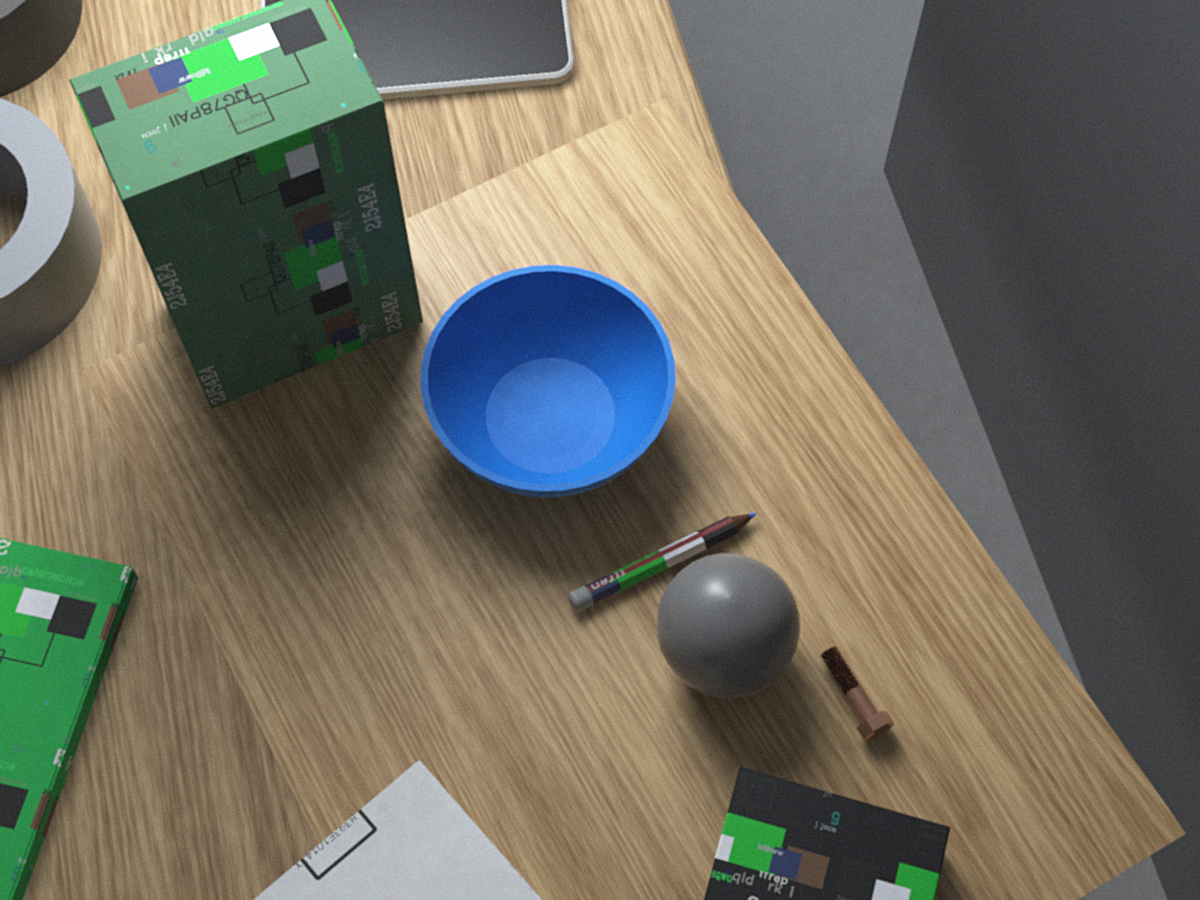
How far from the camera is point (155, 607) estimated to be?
0.755m

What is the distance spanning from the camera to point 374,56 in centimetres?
86.5

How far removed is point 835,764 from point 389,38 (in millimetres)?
401

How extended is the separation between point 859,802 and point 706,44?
1297 mm

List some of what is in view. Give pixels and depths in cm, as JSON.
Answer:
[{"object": "box", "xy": [259, 192], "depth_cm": 67.7}, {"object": "bolt", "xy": [857, 696], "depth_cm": 72.7}]

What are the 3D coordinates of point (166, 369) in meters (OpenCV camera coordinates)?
(-0.190, -0.035, 0.802)

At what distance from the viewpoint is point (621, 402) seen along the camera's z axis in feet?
2.582

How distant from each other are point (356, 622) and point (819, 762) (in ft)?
0.644

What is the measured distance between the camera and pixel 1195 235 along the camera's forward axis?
1169 mm

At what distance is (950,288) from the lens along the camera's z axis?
1680 millimetres

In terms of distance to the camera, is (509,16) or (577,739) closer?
(577,739)

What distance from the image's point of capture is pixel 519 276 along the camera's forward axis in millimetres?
775

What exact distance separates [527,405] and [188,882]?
241mm

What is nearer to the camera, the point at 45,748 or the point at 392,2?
the point at 45,748

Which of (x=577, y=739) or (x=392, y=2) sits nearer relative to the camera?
(x=577, y=739)

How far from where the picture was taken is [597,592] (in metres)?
0.748

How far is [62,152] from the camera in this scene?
794 mm

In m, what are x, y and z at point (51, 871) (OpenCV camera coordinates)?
(-0.213, 0.163, 0.708)
